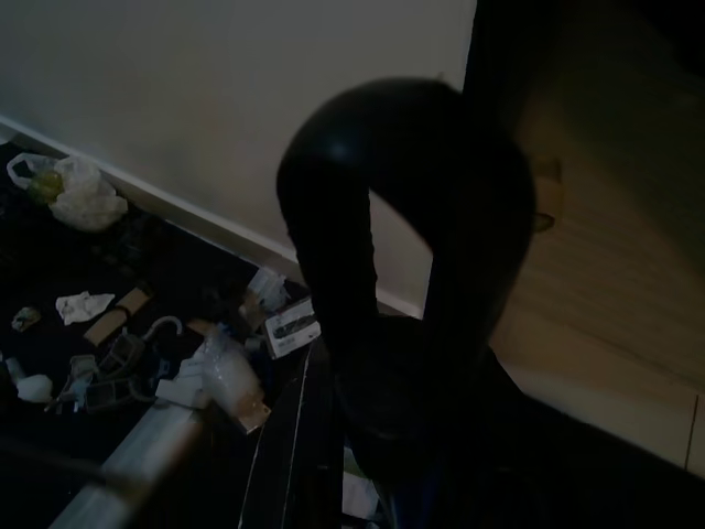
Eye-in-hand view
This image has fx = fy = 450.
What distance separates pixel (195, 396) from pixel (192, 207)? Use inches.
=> 13.7 inches
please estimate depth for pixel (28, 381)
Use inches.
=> 29.7 inches
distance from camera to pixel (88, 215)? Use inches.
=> 35.6 inches
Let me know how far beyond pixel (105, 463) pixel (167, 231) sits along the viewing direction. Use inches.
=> 8.8 inches
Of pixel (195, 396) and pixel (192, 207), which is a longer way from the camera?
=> pixel (192, 207)
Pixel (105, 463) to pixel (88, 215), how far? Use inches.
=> 19.0 inches
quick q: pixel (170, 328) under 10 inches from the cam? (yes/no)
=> no
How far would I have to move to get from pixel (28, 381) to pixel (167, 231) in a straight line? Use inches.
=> 13.7 inches
